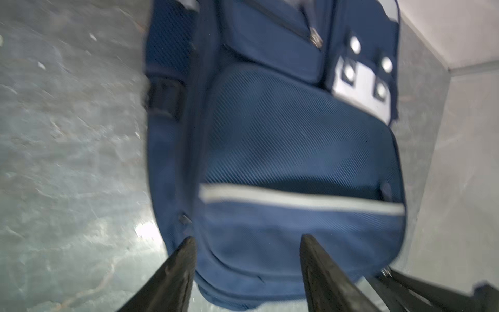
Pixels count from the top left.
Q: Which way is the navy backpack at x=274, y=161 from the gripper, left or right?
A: right
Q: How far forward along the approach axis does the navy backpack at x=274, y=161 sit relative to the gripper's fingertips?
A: 0.063 m
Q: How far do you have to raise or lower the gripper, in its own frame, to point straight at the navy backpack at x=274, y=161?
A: up 0.016 m
